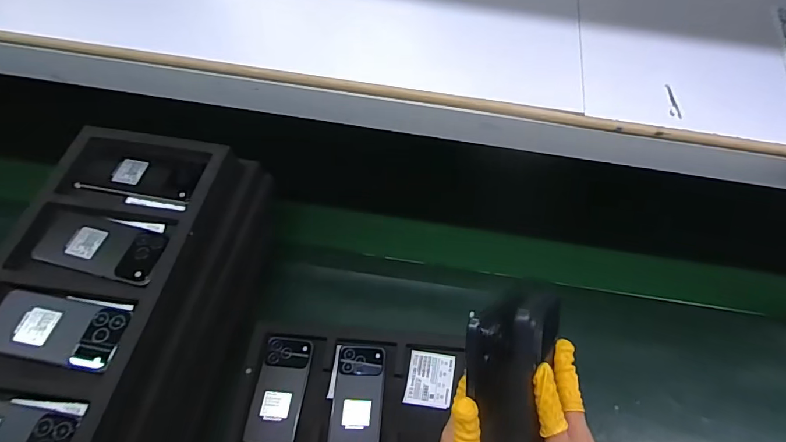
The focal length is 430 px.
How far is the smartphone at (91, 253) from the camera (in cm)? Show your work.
Opposite edges: (45, 231), (158, 261)
Real span across the line of sight ≈ 14.9 cm
Span in pixels = √((158 − 45)² + (261 − 231)²) = 117 px
Depth = focal length × real span / span in pixels = 430 × 14.9 / 117 = 54.8 cm
